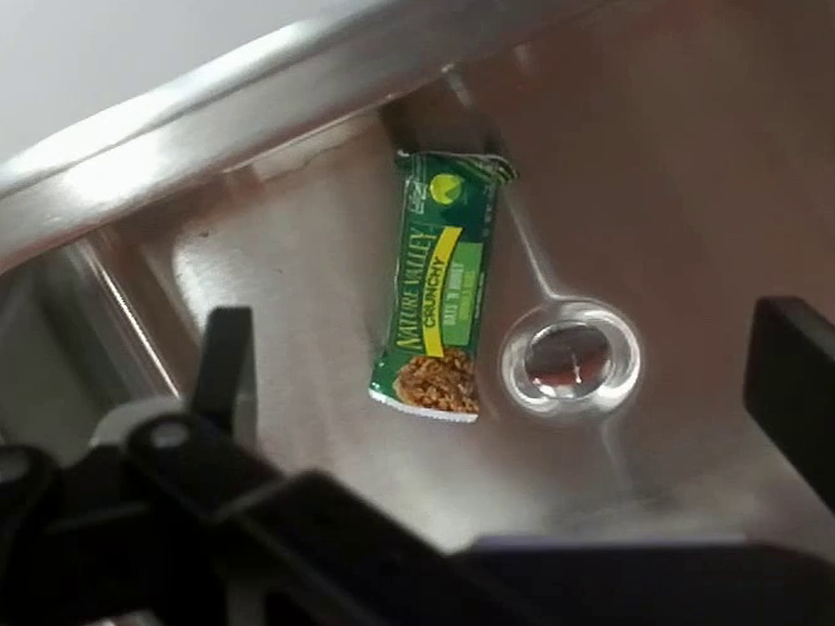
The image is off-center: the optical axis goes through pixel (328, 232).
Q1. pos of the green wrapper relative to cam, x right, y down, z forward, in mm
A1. (46, 70, 443)

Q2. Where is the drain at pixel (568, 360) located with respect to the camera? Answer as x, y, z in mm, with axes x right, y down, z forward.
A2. (118, 63, 452)

